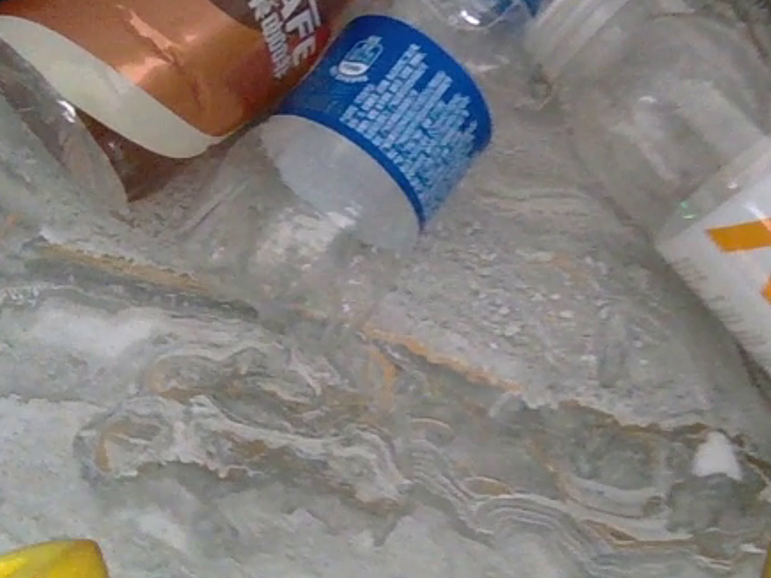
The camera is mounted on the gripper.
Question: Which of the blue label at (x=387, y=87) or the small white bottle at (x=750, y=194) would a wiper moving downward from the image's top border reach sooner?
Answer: the blue label

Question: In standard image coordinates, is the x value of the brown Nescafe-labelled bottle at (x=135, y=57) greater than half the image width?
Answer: no

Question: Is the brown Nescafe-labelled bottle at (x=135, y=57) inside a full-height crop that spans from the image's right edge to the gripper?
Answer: no

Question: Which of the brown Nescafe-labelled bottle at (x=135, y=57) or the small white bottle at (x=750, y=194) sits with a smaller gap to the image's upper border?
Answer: the brown Nescafe-labelled bottle

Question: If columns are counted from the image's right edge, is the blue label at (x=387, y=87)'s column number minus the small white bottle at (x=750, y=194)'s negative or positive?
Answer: positive

